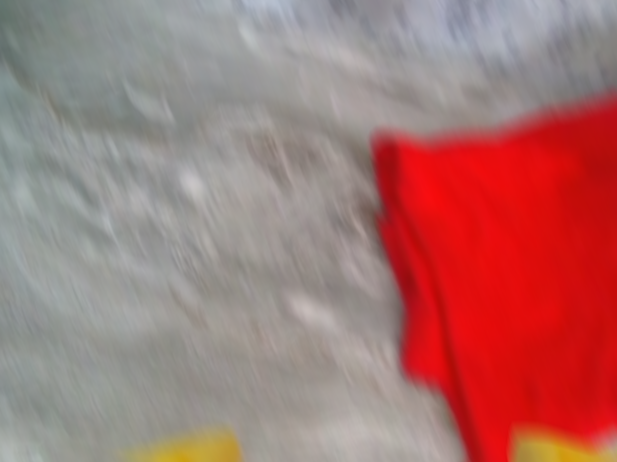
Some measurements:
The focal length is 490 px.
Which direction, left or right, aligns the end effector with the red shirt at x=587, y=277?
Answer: right
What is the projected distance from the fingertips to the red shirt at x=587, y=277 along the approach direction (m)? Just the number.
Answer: 0.205
